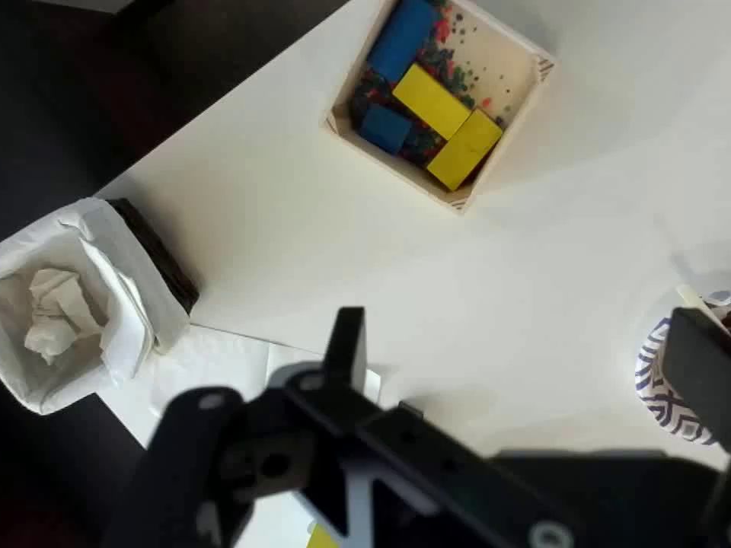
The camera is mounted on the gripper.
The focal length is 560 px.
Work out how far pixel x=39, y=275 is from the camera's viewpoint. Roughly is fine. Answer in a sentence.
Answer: The distance from the camera to pixel x=39, y=275 is 564 mm.
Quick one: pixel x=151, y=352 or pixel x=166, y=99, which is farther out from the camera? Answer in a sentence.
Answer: Comparing pixel x=166, y=99 with pixel x=151, y=352, the object at greater depth is pixel x=166, y=99.
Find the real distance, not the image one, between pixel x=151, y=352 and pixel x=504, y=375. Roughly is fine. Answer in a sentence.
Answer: Pixel x=151, y=352 and pixel x=504, y=375 sit about 321 mm from each other.
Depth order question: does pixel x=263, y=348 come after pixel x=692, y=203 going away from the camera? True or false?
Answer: True
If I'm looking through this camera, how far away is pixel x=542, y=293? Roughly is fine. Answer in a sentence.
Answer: Relative to the camera, pixel x=542, y=293 sits at a depth of 495 mm.
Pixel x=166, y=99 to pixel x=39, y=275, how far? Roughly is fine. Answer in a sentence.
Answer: Going straight from pixel x=166, y=99 to pixel x=39, y=275 covers 775 mm.
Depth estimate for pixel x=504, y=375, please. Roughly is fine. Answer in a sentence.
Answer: The range from the camera to pixel x=504, y=375 is 533 mm.
